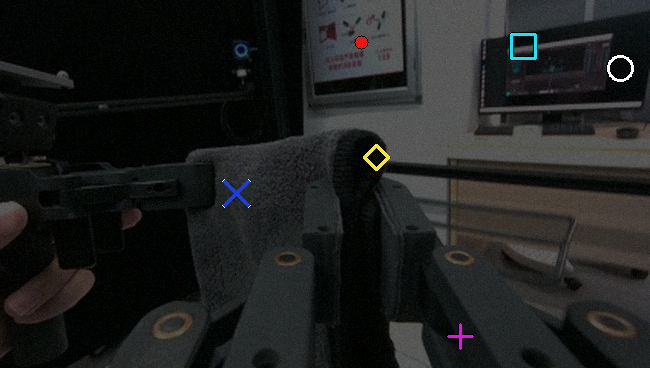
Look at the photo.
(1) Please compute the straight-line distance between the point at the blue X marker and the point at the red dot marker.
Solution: Around 150.2 centimetres.
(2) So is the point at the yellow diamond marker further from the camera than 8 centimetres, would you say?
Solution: Yes.
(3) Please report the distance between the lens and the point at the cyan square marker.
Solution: Around 149.2 centimetres.
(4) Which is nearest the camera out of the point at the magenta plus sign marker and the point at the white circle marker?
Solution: The point at the magenta plus sign marker.
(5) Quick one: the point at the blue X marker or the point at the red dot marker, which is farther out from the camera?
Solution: The point at the red dot marker.
